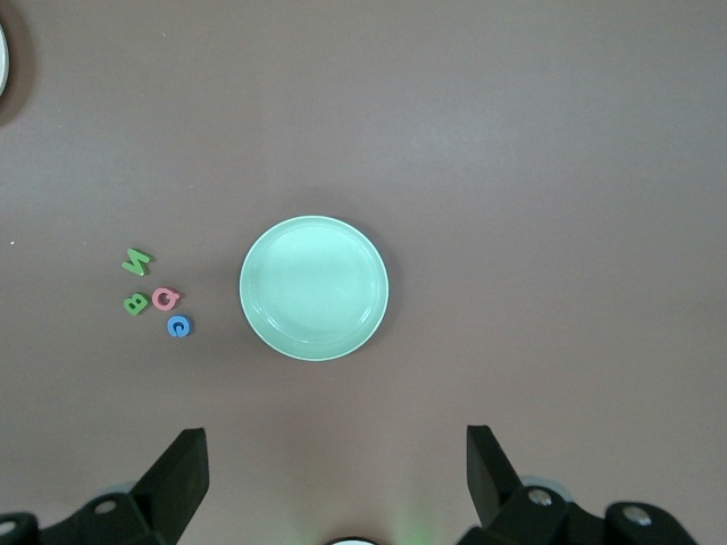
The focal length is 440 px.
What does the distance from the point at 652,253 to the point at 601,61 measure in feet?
0.868

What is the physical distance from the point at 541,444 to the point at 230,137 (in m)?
0.623

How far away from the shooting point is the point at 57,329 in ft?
2.062

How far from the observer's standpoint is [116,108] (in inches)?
22.57

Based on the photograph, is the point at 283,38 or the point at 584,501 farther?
the point at 584,501

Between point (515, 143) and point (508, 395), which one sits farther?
point (508, 395)

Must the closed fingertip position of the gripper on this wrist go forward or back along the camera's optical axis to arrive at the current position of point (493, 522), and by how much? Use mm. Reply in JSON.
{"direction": "back", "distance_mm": 68}

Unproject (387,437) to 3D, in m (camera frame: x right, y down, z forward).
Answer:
(0.033, 0.243, 0.653)

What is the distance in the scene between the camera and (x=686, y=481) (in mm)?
660

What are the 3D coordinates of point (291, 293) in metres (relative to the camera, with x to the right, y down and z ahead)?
(-0.103, 0.027, 0.610)

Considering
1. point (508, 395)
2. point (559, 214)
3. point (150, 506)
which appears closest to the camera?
point (150, 506)

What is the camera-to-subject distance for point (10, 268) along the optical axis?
613mm

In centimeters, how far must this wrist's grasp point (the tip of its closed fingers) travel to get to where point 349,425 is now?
51.3

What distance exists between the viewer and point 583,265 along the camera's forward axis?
0.603 m

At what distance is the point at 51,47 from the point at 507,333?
0.716 meters

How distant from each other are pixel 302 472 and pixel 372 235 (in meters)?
0.375

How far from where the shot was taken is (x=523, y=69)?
559mm

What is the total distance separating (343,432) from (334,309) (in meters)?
0.190

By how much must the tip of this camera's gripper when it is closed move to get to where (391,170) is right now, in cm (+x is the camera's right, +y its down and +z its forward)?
(4.4, -19.7, 42.0)

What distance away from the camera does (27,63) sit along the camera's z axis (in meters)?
0.566

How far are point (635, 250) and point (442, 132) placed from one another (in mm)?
312

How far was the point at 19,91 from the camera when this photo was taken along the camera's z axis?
1.877ft

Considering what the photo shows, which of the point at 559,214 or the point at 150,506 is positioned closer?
the point at 150,506

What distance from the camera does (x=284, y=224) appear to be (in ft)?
1.883

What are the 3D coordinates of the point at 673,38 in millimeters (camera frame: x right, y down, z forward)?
(388, -299, 551)

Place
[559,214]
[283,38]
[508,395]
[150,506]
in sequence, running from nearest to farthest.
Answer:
[150,506], [283,38], [559,214], [508,395]

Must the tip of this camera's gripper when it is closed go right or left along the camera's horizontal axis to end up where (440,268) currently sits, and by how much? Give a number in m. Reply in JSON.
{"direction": "right", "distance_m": 0.113}
